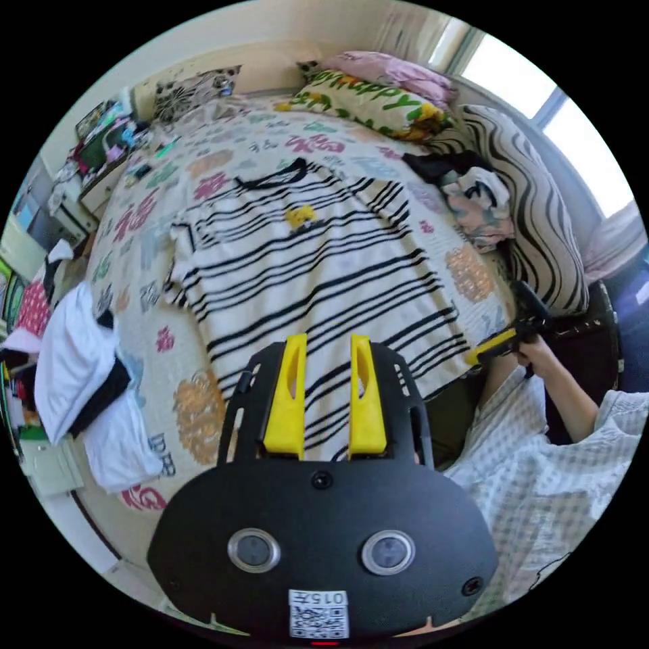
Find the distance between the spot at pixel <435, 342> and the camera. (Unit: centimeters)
About 35.5 cm.
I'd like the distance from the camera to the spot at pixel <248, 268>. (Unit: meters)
About 0.338 m.
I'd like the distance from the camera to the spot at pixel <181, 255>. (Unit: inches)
About 11.9 in.
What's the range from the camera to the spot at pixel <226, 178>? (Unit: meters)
About 0.405 m.
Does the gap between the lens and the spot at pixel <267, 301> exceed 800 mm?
No.
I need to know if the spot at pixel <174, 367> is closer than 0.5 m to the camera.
Yes.
